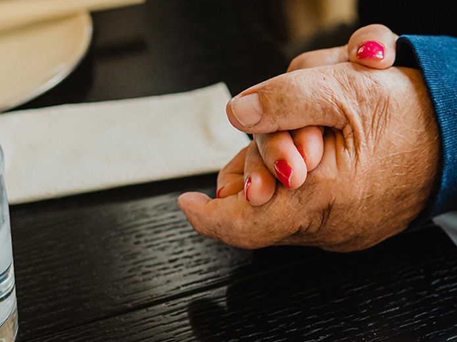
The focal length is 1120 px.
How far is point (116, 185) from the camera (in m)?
0.593
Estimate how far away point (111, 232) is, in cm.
56.9
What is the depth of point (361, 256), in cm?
55.5
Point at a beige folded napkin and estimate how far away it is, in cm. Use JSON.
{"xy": [112, 142], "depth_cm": 62.5}
